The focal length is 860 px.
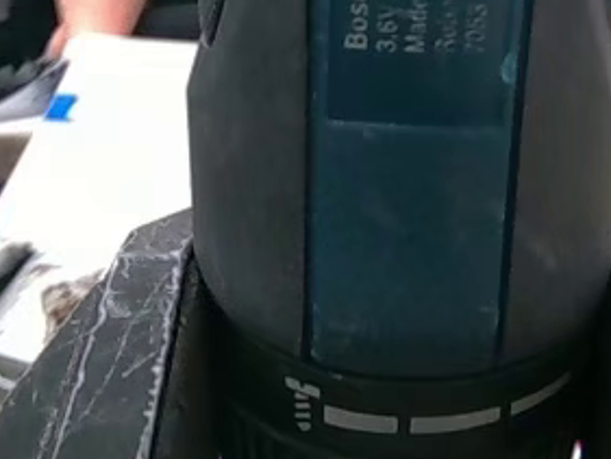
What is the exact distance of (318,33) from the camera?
0.060 meters

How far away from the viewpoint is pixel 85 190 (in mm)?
457

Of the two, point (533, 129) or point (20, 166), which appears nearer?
point (533, 129)

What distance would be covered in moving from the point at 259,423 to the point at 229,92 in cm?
3.1

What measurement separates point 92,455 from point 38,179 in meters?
0.422

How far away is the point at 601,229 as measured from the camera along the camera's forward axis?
0.070m

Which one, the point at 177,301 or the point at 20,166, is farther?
the point at 20,166

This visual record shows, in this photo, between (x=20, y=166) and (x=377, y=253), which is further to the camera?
(x=20, y=166)

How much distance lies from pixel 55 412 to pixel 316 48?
32 mm

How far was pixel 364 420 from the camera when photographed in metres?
0.073

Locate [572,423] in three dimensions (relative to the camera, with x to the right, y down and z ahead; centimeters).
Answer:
(2.5, 1.8, 8.3)

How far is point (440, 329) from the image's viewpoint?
6.8 centimetres

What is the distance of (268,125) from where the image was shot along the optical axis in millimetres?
65

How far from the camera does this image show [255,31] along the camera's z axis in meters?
0.062

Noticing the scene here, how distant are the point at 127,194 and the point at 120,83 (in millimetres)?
146

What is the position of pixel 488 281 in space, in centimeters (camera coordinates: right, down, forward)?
(1.4, 0.4, 6.7)

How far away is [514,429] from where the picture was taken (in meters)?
0.076

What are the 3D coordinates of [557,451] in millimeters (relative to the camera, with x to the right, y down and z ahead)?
(24, 21, 83)

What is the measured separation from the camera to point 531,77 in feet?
0.198
